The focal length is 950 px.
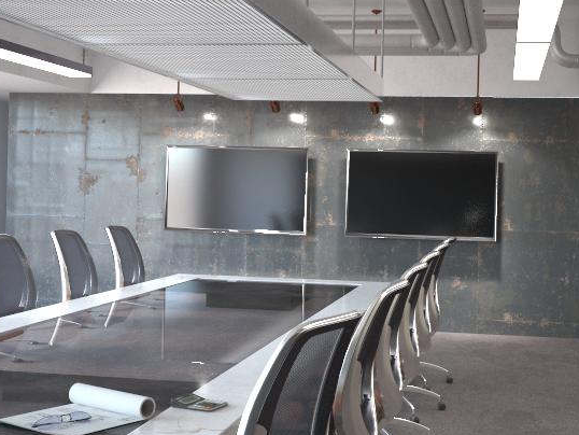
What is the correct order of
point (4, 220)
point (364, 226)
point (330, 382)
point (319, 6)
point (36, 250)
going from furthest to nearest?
point (4, 220), point (36, 250), point (364, 226), point (319, 6), point (330, 382)

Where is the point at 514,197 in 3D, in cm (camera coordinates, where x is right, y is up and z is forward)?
(240, 21, 1003)

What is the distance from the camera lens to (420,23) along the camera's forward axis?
7234mm

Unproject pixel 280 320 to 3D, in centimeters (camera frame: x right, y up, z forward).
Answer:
(-5, -59, 553)

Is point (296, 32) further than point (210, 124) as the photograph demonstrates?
No

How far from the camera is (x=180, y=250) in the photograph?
10.9 meters

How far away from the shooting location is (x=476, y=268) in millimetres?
10148

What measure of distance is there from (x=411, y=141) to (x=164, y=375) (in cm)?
680

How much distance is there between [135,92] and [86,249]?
4055 mm

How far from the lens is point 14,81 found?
10.0 meters

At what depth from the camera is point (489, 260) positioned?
10118mm

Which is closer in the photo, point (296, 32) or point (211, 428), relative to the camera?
point (211, 428)

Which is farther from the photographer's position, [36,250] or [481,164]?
[36,250]

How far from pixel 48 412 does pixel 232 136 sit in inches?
301

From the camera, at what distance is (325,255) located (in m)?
10.5

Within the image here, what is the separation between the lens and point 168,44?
5510mm

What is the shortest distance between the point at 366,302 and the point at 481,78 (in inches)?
175

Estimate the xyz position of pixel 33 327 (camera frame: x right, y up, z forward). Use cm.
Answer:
(-133, -57, 509)

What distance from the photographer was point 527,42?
19.1 feet

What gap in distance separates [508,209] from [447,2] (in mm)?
4069

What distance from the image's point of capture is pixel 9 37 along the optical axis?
927 centimetres

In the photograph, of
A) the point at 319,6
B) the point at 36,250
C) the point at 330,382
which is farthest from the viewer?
the point at 36,250

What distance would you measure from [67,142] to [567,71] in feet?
18.6
